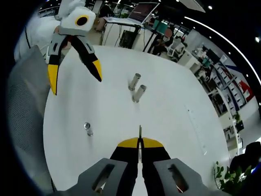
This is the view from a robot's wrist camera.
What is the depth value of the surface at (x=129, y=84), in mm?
321 millimetres
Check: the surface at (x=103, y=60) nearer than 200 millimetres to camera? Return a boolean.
false
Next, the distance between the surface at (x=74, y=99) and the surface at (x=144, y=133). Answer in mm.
225 millimetres
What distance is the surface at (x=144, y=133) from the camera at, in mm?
232 millimetres
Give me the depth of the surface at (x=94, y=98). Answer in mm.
238 millimetres
